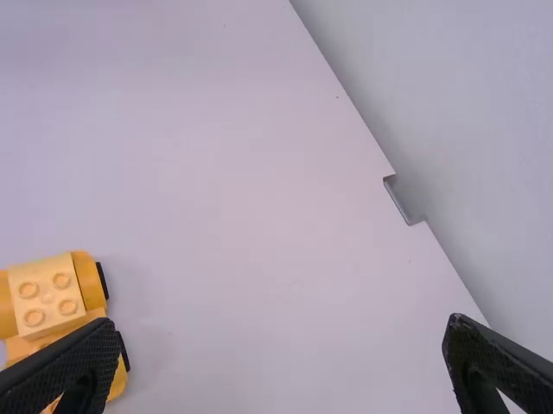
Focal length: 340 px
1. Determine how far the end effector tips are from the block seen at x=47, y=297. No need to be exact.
Measured from the fingertips, the block seen at x=47, y=297 is 16cm away.
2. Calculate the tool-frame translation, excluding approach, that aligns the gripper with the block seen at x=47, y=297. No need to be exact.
To center the block seen at x=47, y=297 on the tool axis, the gripper moves 13cm to the left and 5cm down.
